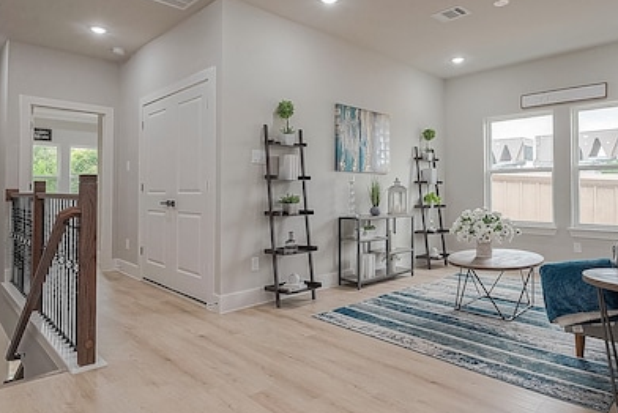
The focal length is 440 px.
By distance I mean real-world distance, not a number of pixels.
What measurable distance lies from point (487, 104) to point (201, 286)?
4653 millimetres

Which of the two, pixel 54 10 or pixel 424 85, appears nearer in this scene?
pixel 54 10

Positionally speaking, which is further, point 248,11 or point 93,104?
point 93,104

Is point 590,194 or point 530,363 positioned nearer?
point 530,363

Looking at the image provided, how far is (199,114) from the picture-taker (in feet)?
13.5

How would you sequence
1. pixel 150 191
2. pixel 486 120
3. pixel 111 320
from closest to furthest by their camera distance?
pixel 111 320 → pixel 150 191 → pixel 486 120

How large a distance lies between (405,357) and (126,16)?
3.96 metres

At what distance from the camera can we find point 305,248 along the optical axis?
165 inches

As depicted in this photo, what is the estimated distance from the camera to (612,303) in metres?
2.53

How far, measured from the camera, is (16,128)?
4.80m

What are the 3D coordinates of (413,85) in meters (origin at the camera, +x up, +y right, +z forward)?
(1.70, 1.47, 6.04)

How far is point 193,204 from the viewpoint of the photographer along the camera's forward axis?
421 centimetres

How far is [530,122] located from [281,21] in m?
3.68

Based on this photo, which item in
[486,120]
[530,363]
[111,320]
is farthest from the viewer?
[486,120]

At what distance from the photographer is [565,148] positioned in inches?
214

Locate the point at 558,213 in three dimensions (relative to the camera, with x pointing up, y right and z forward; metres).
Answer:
(-0.07, 3.14, 5.54)

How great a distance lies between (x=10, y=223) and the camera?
15.6ft

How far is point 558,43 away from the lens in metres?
5.01

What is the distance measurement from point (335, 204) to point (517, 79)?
10.5 feet

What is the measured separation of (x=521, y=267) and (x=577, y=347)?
2.60 ft

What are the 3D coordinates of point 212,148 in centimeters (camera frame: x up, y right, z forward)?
(53, -88, 391)

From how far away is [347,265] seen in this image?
501 centimetres

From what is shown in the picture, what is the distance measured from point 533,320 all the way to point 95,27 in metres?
4.98
